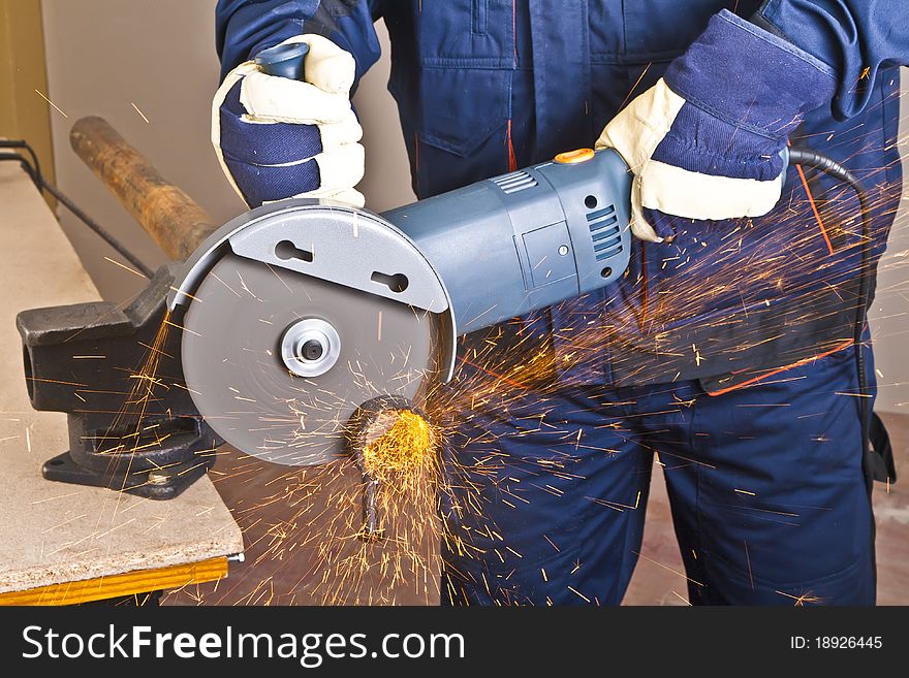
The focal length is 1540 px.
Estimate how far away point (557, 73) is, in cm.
137.8
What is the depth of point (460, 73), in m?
1.419
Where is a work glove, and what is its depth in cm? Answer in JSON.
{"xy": [716, 126], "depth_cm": 122.8}
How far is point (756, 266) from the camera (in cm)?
140.9
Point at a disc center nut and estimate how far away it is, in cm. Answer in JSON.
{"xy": [310, 347], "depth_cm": 111.5}
